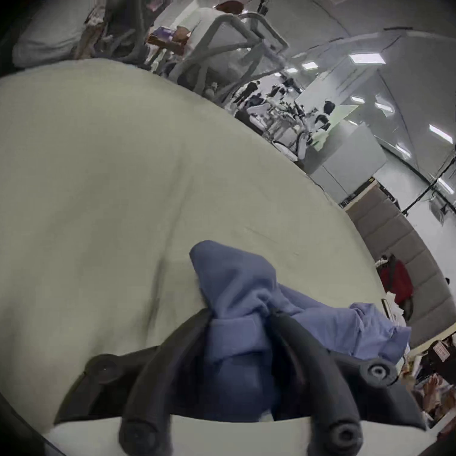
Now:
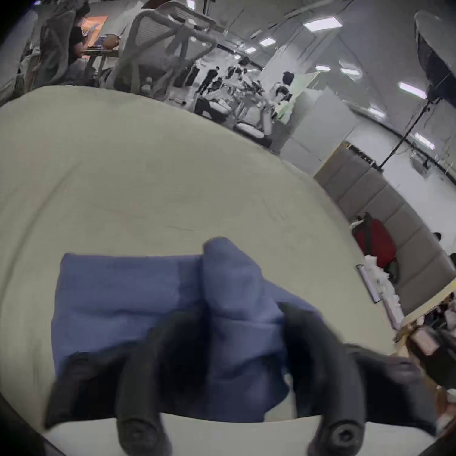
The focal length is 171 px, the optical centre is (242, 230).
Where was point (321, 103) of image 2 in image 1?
[355, 136]
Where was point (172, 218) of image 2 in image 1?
[291, 247]
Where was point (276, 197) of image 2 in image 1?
[332, 232]
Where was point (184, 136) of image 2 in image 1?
[262, 160]
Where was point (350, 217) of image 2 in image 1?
[376, 255]
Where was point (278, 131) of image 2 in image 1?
[311, 157]
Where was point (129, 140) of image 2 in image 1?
[228, 156]
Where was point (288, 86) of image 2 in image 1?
[328, 115]
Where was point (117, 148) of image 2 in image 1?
[223, 162]
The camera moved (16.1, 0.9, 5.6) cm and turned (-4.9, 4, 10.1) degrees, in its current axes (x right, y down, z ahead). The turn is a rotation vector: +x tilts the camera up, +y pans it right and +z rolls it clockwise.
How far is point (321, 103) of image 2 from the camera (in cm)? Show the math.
In image 1: (355, 136)
Lens distortion: too large to triangulate
Estimated depth ≈ 221.4 cm
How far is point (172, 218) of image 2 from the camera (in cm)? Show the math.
In image 1: (291, 247)
Lens distortion: small
Without the rotation = (291, 247) rotated by (4.9, -4, -10.1) degrees = (279, 225)
Disparity in x = 279 − 172 = 107 px
Pixels from centre = 279 − 242 = 37 px
Depth = (focal length × move right − pixels from centre × move ahead) / disparity = (171 × 16.1 − 37 × 5.6) / 107 = (2753.1 − 207.2) / 107 = 2545.9 / 107 = 23.8 cm
